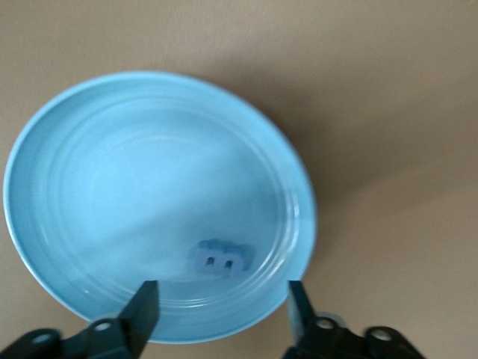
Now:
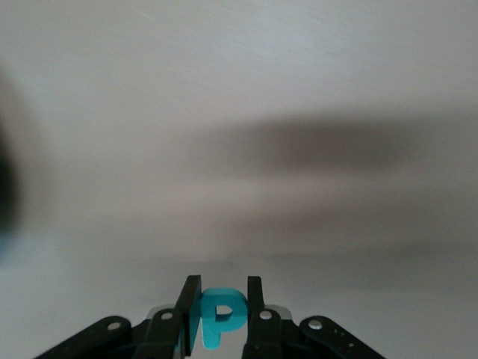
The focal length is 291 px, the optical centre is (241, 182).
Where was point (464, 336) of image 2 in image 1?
out of view
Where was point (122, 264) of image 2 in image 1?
[428, 241]
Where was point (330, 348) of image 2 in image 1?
on the gripper
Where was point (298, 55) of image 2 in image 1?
out of view
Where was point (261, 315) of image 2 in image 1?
on the gripper
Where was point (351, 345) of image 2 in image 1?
on the gripper
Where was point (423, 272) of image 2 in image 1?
out of view
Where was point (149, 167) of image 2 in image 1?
[468, 141]
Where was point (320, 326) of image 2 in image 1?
on the gripper
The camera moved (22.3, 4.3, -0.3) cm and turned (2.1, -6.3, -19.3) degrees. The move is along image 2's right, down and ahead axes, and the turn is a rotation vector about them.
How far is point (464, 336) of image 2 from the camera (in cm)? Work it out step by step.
Match in image 1: out of view, so can't triangulate
Estimated depth ≈ 16.3 cm
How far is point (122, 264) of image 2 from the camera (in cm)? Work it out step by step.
Match in image 1: (428, 241)
Lens distortion: small
With the camera's turn undone = (428, 241) rotated by (-2.1, 6.3, 19.3) degrees = (443, 327)
Parallax in x = 443 - 122 = 321 px
Pixels from centre = 443 - 241 = 202 px
Depth = (focal length * move right - pixels from centre * move ahead) / parallax = (291 * 22.3 - 202 * (-0.3)) / 321 = (6489.3 - (-60.6)) / 321 = 6549.9 / 321 = 20.4 cm
